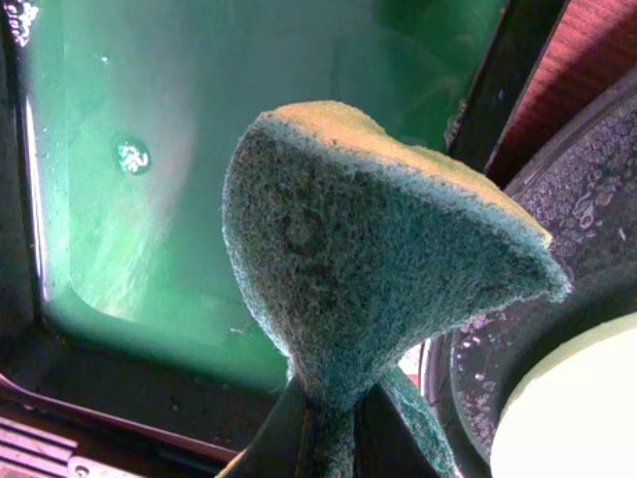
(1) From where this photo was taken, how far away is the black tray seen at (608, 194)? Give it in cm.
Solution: The black tray seen at (608, 194) sits 17.6 cm from the camera.
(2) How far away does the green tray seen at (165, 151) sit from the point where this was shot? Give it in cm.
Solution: The distance between the lens and the green tray seen at (165, 151) is 19.8 cm.
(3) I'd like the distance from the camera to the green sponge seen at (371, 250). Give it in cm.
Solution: Measured from the camera, the green sponge seen at (371, 250) is 7.4 cm away.
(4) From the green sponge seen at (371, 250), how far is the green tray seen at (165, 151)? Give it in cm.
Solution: The distance from the green sponge seen at (371, 250) to the green tray seen at (165, 151) is 15.1 cm.
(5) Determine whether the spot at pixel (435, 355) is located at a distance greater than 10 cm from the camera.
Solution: yes
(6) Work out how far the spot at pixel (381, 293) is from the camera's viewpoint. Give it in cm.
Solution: The camera sees the spot at pixel (381, 293) at a depth of 7.5 cm.
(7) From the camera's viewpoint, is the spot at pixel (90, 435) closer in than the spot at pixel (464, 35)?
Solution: no
